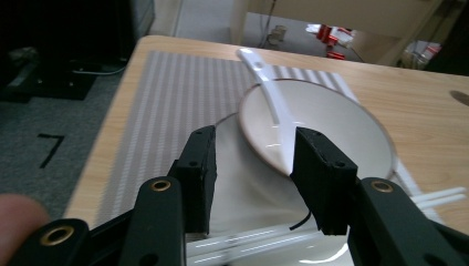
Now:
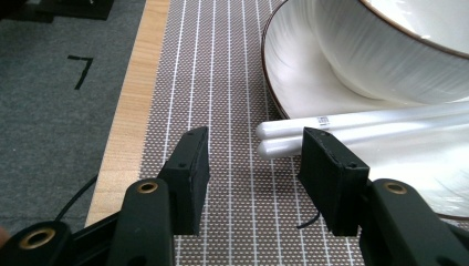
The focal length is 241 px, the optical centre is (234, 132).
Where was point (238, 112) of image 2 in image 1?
hidden
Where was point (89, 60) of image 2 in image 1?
[60, 138]
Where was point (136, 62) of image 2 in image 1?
[87, 178]
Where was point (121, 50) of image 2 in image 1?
[94, 128]
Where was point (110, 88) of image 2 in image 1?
[78, 165]
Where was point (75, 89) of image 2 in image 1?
[40, 167]
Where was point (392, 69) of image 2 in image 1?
[278, 196]
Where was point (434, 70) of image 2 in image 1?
hidden
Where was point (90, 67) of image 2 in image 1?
[60, 144]
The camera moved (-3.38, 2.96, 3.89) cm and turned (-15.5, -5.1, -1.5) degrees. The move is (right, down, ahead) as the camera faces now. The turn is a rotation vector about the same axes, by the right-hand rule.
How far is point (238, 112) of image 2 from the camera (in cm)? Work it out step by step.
Same point in image 1: hidden, so can't triangulate
Depth by eye ≈ 16.0 cm
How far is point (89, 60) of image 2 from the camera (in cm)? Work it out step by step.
Same point in image 1: (60, 138)
Lens distortion: small
Corrected for the turn = (60, 138) rotated by (15.5, 5.1, 1.5) degrees = (87, 69)
Parallax in y = 69 − 60 = 9 px, too small to triangulate
Depth by eye ≈ 98.3 cm
